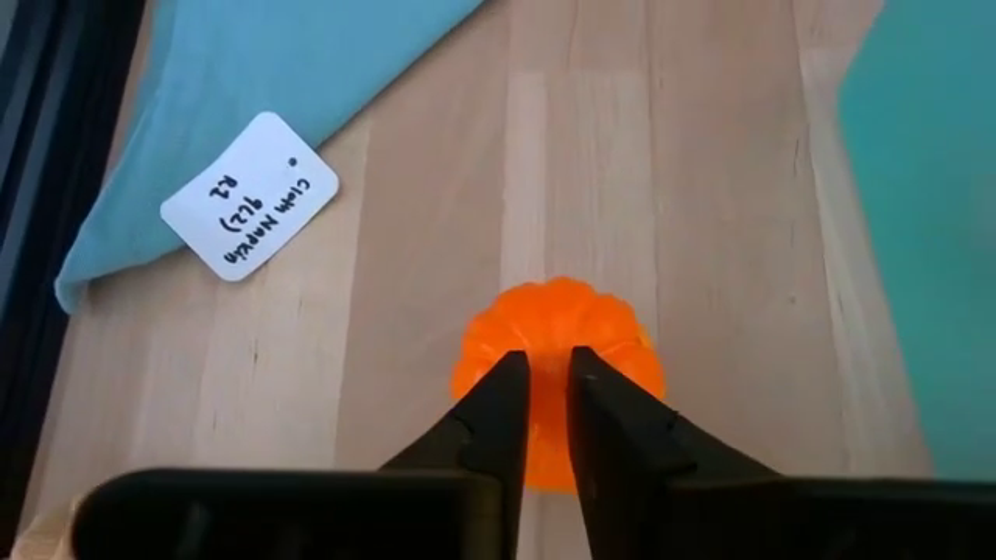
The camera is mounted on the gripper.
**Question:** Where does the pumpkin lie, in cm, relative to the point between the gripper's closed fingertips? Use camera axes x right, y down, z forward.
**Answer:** (0.1, -1.1, 0.9)

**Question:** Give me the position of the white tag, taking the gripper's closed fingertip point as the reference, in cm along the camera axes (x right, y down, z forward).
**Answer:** (-9.6, -4.3, 5.2)

